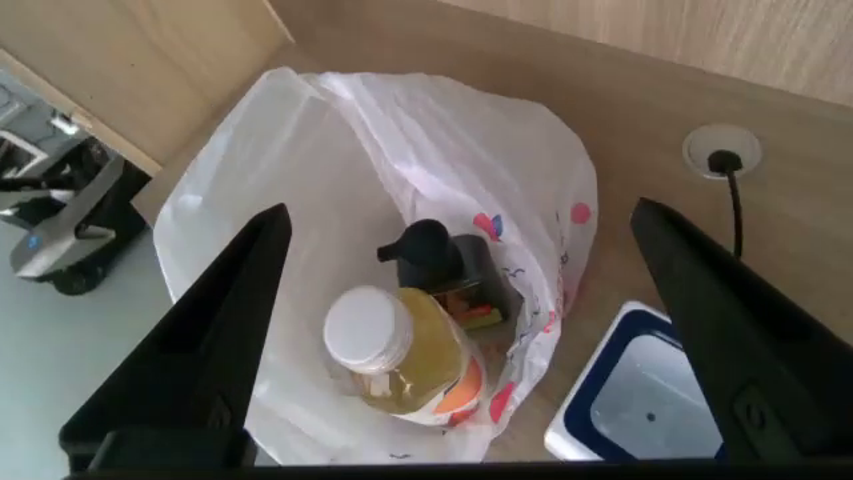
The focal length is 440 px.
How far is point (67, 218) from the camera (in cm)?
146.7
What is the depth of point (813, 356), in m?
0.070
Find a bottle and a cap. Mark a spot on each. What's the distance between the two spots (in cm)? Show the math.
Bottle: at (392, 338), depth ≈ 19.5 cm
Cap: at (368, 327), depth ≈ 19.9 cm
Difference across the image ≈ 1.2 cm
Depth difference = 19.9 − 19.5 = 0.4 cm
Total distance = √(difference across the image² + depth difference²) = √(1.2² + 0.4²) = 1.3 cm
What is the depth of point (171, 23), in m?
0.559
